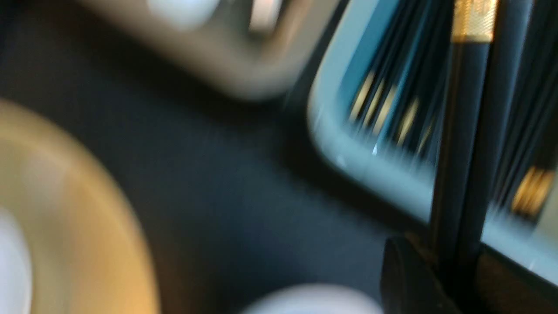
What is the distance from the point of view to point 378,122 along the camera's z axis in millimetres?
310

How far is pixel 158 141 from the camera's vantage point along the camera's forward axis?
0.953 feet

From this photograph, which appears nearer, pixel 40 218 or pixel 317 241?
pixel 40 218

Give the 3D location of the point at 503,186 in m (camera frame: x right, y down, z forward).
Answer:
(0.170, 0.017, 0.311)

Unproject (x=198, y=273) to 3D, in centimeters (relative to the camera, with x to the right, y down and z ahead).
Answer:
(-6.5, 8.0, 29.0)

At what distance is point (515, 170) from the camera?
12.32 inches

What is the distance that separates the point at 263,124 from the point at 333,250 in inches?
4.33

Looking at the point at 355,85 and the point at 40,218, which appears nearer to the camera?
the point at 40,218

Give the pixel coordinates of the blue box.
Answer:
(371, 170)

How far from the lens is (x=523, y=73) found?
1.051 ft

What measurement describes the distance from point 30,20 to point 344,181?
0.833ft

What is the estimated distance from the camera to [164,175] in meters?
0.291

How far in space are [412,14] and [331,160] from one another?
0.131 m

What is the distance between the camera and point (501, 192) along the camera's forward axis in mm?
311

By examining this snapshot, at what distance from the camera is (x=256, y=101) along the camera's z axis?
0.978ft

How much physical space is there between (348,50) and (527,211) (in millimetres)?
204

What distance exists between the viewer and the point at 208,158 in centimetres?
29.4
